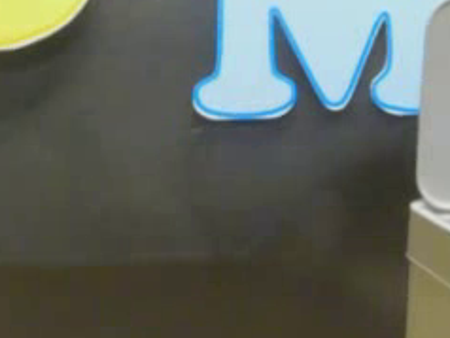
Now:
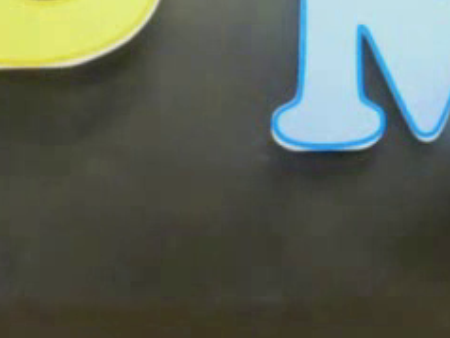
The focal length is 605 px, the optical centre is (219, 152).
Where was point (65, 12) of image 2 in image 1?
[9, 1]
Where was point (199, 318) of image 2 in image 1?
[133, 275]
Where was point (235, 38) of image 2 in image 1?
[162, 21]
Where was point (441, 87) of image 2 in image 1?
[348, 61]
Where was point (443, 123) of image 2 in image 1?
[350, 94]
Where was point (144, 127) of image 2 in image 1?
[79, 102]
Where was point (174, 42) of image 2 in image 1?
[108, 25]
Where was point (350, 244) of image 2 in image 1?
[269, 206]
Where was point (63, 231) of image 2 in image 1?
[9, 197]
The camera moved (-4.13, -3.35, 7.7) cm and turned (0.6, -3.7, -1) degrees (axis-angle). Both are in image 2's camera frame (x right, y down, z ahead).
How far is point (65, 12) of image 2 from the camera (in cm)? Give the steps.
Same point in image 1: (9, 1)
Lens distortion: too large to triangulate
Depth by eye: about 64.2 cm
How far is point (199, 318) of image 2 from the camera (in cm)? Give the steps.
Same point in image 1: (133, 275)
Lens distortion: too large to triangulate
Depth by eye: about 68.1 cm
